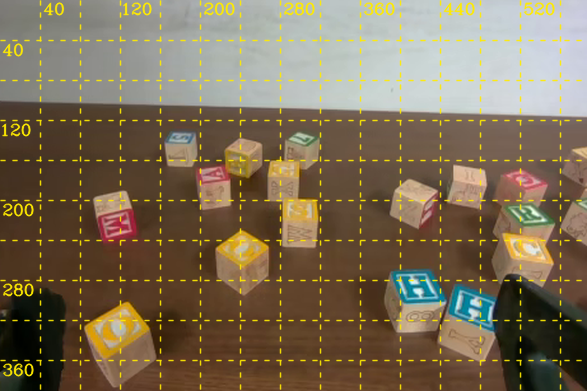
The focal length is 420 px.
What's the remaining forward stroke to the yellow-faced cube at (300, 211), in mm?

232 millimetres

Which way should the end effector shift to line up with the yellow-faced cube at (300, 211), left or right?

right

